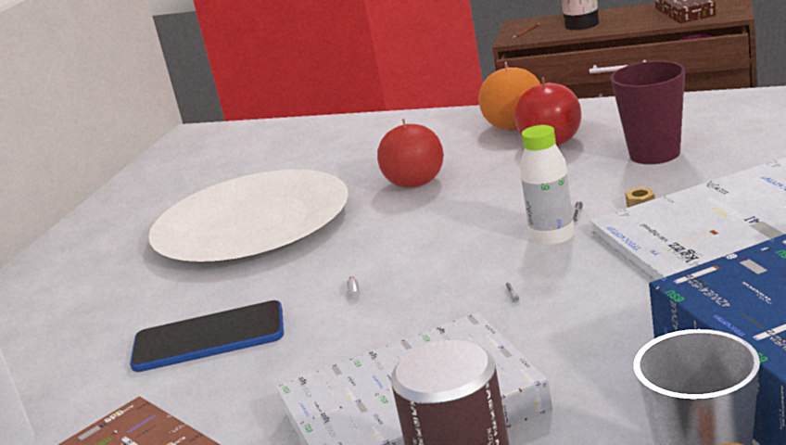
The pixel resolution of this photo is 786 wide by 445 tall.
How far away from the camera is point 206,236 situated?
4.037 feet

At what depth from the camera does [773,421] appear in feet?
2.328

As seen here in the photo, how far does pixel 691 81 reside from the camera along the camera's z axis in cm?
273.4

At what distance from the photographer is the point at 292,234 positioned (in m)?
1.179

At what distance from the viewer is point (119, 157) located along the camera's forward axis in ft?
4.876

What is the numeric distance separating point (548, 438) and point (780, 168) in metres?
0.454

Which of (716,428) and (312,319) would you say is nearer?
(716,428)

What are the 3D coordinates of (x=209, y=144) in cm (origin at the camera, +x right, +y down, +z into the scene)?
(-25.2, -10.7, 152.1)

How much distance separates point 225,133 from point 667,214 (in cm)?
70.7

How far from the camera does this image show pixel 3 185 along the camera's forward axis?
1.274 meters

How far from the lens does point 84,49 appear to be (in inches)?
55.99

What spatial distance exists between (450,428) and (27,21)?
87.9cm

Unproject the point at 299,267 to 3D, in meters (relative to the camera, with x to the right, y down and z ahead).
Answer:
(-0.095, 0.046, 1.128)

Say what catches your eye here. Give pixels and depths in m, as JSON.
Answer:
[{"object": "phone", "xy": [207, 336], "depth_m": 1.017}, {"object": "cup", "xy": [651, 109], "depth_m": 1.157}]

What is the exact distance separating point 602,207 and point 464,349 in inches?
18.25

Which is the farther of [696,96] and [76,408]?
[696,96]

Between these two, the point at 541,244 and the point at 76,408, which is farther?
the point at 541,244

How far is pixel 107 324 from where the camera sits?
1.093 metres
